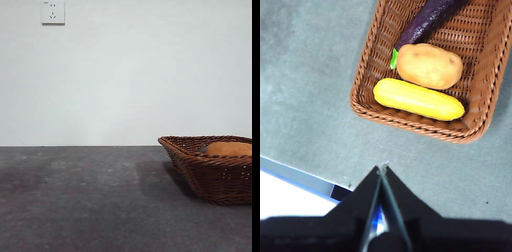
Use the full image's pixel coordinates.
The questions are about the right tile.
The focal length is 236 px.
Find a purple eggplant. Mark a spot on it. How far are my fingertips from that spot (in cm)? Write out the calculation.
Where the fingertips would meet: pixel (384, 171), depth ≈ 13.4 cm
Purple eggplant: pixel (430, 21), depth ≈ 34.4 cm
Ahead = object depth − fingertip depth = 34.4 − 13.4 = 21.0 cm
Right of the fingertips ≈ 6.7 cm
Down from the fingertips ≈ -17.6 cm
Distance = √(ahead² + right² + down²) = √(21.0² + 6.7² + (-17.6)²) = 28.2 cm
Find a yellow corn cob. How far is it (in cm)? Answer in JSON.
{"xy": [418, 100], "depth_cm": 32.4}
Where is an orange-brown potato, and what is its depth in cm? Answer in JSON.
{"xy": [429, 66], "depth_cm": 30.9}
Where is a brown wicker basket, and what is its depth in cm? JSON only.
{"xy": [484, 84], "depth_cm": 30.3}
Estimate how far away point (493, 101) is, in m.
0.28
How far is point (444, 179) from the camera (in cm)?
34.8
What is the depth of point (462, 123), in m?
0.32
